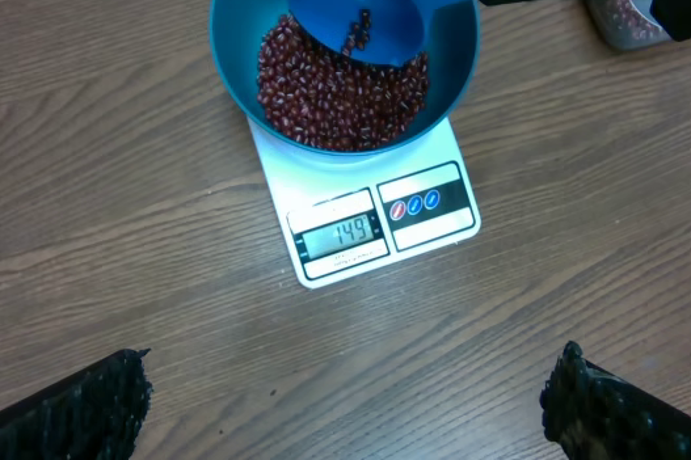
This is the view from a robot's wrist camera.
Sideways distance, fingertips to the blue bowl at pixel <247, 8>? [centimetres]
My estimate is 7.4 centimetres left.
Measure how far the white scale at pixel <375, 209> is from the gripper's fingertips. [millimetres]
246 millimetres, roughly.
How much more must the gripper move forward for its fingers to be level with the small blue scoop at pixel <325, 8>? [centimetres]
About 24.1 centimetres, forward only.
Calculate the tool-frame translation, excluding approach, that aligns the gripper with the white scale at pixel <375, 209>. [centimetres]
Shift 1.6 centimetres right and 6.4 centimetres down.
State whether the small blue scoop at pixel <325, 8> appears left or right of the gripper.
Confirmed: left.
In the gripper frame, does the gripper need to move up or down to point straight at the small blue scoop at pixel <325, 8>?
Move the gripper up.
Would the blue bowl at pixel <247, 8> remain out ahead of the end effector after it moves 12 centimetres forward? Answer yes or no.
Yes
